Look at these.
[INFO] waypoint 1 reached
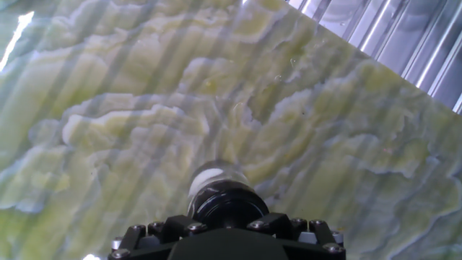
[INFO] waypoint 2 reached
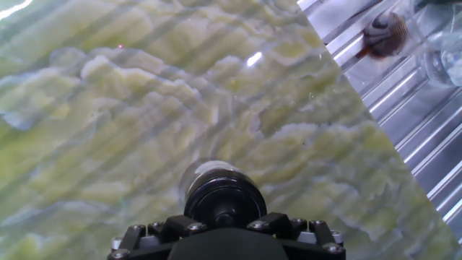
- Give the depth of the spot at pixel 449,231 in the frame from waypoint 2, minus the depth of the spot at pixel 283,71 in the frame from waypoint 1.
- 7 centimeters
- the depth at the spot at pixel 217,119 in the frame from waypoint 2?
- 36 centimeters
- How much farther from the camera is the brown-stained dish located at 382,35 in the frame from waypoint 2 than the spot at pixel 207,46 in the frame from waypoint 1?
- 5 centimeters
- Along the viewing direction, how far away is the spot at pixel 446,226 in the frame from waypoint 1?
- 40 centimeters
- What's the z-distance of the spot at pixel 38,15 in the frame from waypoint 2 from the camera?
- 33 centimeters
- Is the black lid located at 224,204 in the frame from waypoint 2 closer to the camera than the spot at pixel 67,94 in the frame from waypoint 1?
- yes
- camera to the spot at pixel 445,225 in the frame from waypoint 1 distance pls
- 40 centimeters
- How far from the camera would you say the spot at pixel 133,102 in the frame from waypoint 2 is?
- 35 centimeters
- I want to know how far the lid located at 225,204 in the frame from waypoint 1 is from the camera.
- 21 centimeters
